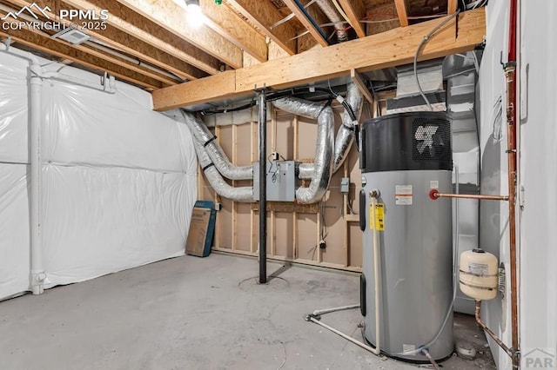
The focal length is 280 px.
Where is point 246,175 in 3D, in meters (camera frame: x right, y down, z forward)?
(-0.47, -0.15, 4.11)

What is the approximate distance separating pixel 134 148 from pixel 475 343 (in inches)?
167

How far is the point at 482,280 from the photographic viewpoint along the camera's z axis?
1453mm

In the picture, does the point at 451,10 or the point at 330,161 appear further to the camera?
the point at 330,161

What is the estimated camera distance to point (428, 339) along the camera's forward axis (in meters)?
1.73

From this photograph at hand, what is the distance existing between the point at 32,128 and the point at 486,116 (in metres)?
4.15

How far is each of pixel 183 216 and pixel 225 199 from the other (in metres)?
0.76

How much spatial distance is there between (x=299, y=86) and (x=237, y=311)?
2.61m

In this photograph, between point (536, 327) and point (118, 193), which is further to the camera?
point (118, 193)

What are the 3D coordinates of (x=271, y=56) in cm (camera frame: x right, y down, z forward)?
(-7, -147, 317)

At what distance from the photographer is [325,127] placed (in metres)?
3.36

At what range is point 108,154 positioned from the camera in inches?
140

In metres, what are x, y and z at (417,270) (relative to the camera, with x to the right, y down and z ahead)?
(0.86, 0.53, 1.72)

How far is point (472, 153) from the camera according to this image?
2.36 m

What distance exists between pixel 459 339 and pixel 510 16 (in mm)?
2067

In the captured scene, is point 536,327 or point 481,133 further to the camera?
point 481,133

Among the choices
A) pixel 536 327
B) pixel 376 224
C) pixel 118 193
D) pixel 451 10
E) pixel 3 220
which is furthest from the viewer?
pixel 118 193

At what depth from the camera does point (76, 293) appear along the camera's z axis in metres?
2.88

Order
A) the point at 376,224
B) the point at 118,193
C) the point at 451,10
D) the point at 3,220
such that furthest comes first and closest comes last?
the point at 118,193, the point at 3,220, the point at 451,10, the point at 376,224

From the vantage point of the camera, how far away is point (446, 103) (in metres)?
2.63

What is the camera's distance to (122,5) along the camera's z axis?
2.48 metres

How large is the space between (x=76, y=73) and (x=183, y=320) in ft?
10.2

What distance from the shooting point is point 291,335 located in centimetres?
205
